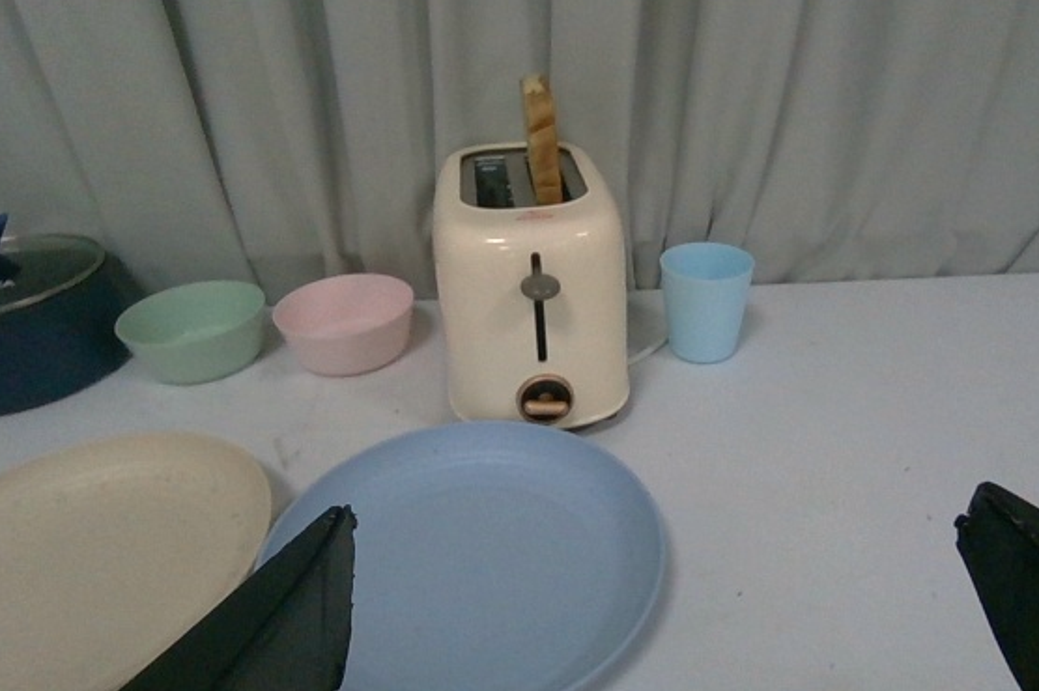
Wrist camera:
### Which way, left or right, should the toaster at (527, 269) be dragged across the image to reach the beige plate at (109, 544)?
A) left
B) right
A)

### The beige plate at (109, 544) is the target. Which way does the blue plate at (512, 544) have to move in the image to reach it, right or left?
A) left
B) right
A)

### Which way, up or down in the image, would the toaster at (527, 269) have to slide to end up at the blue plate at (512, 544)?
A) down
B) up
A)

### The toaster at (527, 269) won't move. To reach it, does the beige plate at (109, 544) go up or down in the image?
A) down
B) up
B)

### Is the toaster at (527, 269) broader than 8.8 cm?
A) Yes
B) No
A)

